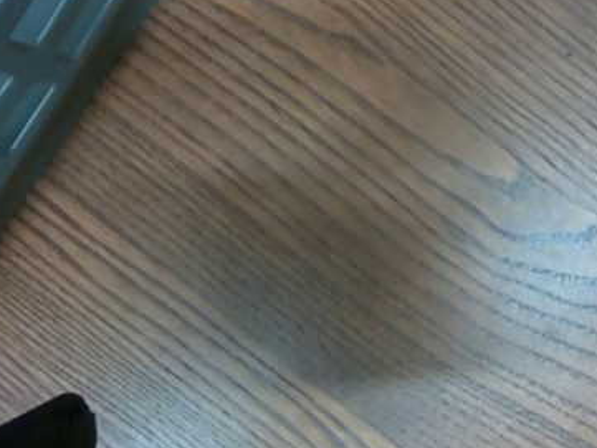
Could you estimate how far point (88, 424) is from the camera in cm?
9.5

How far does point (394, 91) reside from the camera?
213 millimetres

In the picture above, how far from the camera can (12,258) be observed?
0.245 metres

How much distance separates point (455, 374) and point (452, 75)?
0.122 m

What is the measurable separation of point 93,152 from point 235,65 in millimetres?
70

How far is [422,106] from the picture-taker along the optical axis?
0.211 metres

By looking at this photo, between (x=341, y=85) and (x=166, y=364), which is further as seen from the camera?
(x=166, y=364)

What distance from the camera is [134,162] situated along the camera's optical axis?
0.233 m

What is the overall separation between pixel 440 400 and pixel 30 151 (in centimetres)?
18.4

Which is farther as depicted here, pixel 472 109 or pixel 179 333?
pixel 179 333

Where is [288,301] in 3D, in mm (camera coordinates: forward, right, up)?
(226, -3, -32)

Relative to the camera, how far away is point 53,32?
6.50 inches

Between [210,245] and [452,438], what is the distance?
13.0 cm

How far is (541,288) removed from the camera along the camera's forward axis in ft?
0.680

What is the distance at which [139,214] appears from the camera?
0.234 metres

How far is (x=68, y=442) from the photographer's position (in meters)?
0.089

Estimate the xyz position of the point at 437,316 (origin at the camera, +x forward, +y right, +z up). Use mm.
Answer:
(215, 57, -38)

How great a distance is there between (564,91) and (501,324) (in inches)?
3.82

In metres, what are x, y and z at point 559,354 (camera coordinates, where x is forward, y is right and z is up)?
(0.207, 0.107, -0.054)

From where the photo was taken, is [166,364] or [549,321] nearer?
[549,321]

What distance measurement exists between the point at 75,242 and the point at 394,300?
0.136 metres
